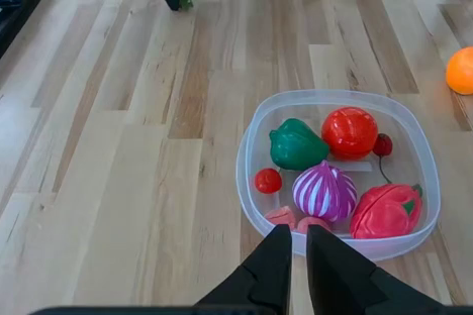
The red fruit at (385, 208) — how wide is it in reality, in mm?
The red fruit at (385, 208): about 54 millimetres.

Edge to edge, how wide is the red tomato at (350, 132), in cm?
It's about 5.5 centimetres across.

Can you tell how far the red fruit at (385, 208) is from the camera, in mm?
267 millimetres from the camera.

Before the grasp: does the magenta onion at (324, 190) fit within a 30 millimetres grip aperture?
Nope.

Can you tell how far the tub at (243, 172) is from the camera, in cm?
Depth: 33.9 centimetres.

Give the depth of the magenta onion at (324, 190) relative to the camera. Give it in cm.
The magenta onion at (324, 190) sits about 28.2 centimetres away.

